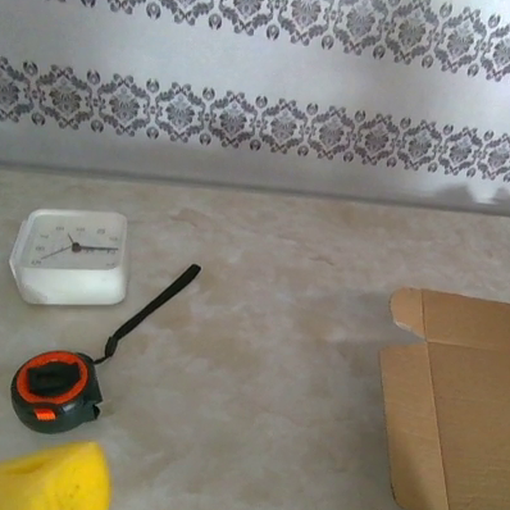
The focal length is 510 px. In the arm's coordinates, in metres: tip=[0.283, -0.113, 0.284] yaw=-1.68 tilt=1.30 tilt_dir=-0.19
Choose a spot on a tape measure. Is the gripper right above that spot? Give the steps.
Tape measure: at (53, 388)
Going straight down, the gripper lands: below the picture
Gap right in the picture ≈ -0.132 m
Gap up in the picture ≈ 0.161 m
Picture right, in the arm's axes = (cos(yaw), sin(yaw)) = (cos(-1.68), sin(-1.68)) = (-0.109, -0.994)
Picture up, in the arm's axes = (-sin(yaw), cos(yaw)) = (0.994, -0.109)
Move = gap right × picture right + gap up × picture up = -0.132 × (-0.109, -0.994) + 0.161 × (0.994, -0.109) = (0.174, 0.114) m
New position = tip + move = (0.283, -0.113) + (0.174, 0.114) = (0.457, 0.001) m
Length of the move = √(0.174² + 0.114²) = 0.208 m
Lined up (within 0.02 m)? 0.208 ≥ 0.02, so no
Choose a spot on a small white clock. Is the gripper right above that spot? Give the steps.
Small white clock: at (69, 254)
Going straight down, the gripper lands: below the picture
Gap right in the picture ≈ -0.170 m
Gap up in the picture ≈ 0.292 m
Picture right, in the arm's axes = (cos(yaw), sin(yaw)) = (cos(-1.68), sin(-1.68)) = (-0.109, -0.994)
Picture up, in the arm's axes = (-sin(yaw), cos(yaw)) = (0.994, -0.109)
Move = gap right × picture right + gap up × picture up = -0.170 × (-0.109, -0.994) + 0.292 × (0.994, -0.109) = (0.309, 0.137) m
New position = tip + move = (0.283, -0.113) + (0.309, 0.137) = (0.592, 0.024) m
Length of the move = √(0.309² + 0.137²) = 0.338 m
Lined up (within 0.02 m)? 0.338 ≥ 0.02, so no
